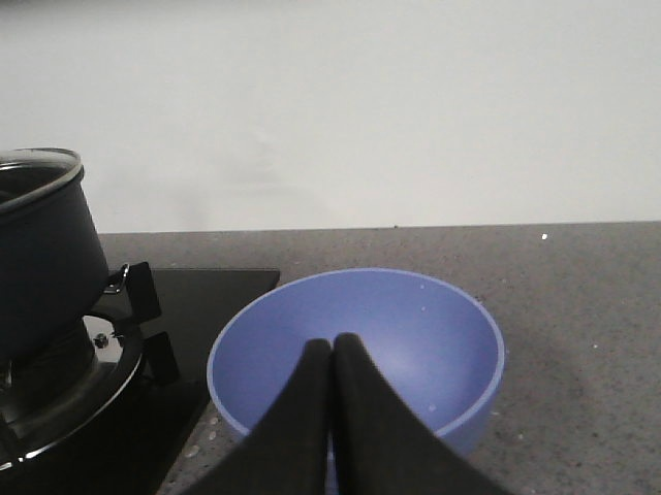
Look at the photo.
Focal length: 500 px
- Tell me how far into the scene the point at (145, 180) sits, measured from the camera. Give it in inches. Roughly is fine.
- Its depth is about 23 in.
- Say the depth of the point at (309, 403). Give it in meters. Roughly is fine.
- It's about 0.08 m away.
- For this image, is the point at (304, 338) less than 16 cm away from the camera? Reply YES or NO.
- NO
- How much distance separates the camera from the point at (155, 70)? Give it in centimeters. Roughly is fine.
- Maybe 54 cm.
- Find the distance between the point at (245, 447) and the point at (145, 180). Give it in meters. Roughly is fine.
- About 0.57 m, straight-line.
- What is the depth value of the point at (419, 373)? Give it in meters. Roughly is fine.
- 0.31 m.
